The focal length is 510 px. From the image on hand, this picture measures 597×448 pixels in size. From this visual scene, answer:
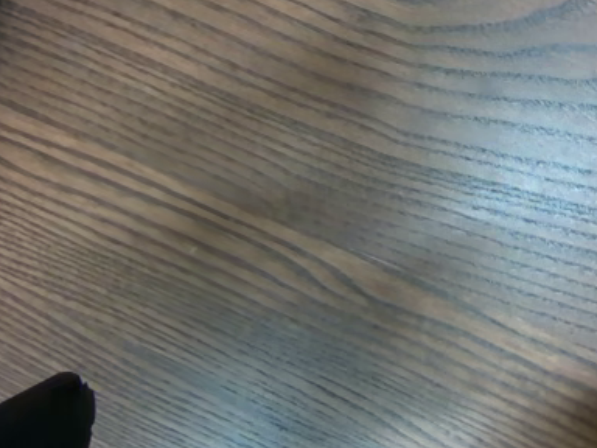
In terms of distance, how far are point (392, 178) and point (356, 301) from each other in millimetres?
50

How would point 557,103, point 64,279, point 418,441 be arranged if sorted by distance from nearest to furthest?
point 557,103, point 418,441, point 64,279

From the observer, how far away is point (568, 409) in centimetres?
18.8

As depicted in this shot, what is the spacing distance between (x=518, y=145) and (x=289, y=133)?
0.087m

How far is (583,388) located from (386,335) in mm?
80

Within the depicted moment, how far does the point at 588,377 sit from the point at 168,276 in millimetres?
172

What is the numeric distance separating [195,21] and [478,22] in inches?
4.26

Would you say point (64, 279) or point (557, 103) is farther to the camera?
point (64, 279)

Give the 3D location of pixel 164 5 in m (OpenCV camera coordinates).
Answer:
(-0.052, -0.085, 0.203)

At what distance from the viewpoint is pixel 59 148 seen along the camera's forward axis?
0.710ft

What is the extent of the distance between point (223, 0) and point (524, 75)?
11.8cm

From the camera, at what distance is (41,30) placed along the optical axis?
0.699 ft

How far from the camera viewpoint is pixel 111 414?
22.5 cm

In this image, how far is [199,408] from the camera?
8.53 inches

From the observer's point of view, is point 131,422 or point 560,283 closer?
point 560,283

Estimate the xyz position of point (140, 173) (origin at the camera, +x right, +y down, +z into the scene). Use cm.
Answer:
(-6.3, -2.0, 21.1)

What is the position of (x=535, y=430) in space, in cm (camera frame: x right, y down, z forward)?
(9.5, 8.2, 19.2)

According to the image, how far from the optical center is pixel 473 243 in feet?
0.621

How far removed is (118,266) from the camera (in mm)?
217

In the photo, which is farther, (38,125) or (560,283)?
(38,125)

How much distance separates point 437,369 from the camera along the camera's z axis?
0.644ft

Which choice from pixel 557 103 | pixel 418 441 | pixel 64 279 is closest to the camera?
pixel 557 103

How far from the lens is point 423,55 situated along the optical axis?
18.6cm
